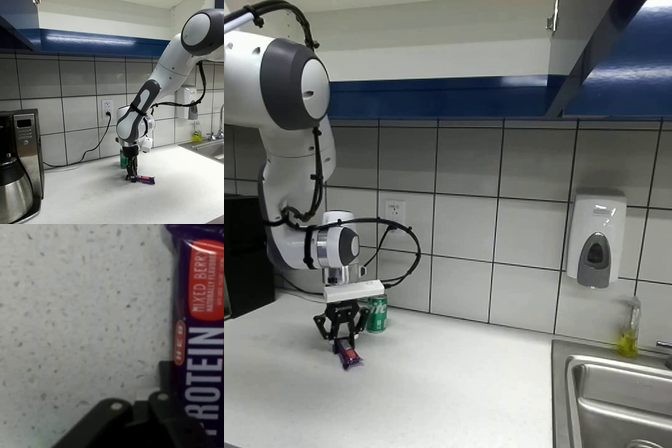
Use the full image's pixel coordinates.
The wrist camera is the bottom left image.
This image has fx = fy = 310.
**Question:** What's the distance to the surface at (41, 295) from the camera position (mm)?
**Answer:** approx. 168mm

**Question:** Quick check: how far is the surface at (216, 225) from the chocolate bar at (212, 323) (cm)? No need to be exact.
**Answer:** approx. 4cm

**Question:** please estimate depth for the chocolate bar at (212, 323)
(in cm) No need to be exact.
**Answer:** approx. 14cm

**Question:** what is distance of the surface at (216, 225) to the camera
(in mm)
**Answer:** approx. 134mm

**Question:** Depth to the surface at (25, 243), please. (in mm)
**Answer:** approx. 163mm

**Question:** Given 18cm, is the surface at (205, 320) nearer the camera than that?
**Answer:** yep

